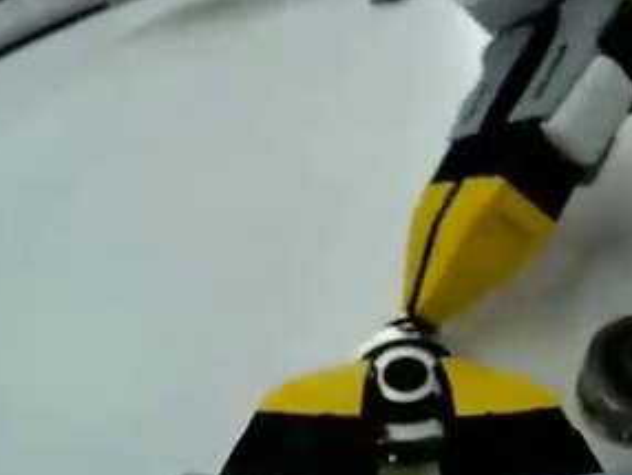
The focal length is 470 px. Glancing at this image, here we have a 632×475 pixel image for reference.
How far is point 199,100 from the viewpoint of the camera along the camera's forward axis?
15.17 inches

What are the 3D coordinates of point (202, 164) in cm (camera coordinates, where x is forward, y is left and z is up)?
(29.0, 7.3, 4.4)

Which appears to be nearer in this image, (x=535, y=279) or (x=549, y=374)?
(x=549, y=374)

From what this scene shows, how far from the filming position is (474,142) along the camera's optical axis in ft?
0.532

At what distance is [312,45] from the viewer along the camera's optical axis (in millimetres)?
467

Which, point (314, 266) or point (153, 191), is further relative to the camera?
point (153, 191)

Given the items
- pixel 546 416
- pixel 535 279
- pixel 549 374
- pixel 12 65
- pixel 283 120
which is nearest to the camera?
pixel 546 416

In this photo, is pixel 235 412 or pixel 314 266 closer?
pixel 235 412

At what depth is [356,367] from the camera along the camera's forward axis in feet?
0.389

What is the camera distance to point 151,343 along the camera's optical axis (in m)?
0.180

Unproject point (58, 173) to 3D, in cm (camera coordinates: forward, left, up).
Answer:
(31.7, 19.7, 3.9)

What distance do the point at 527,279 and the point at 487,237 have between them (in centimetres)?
5.9

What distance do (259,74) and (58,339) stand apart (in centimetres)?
31.0

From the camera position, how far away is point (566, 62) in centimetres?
12.3

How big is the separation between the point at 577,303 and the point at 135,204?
23.5cm

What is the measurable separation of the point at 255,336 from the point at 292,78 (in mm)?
278

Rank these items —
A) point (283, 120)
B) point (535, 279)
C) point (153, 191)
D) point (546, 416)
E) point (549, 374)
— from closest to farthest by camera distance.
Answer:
point (546, 416)
point (549, 374)
point (535, 279)
point (153, 191)
point (283, 120)

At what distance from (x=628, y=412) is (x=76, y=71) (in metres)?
0.679

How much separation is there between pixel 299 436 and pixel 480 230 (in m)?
0.079

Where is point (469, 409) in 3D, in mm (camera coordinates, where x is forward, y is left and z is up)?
(90, -30, -37)

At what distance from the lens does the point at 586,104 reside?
0.373ft

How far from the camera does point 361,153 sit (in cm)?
27.1

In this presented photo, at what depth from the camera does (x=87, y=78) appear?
520mm
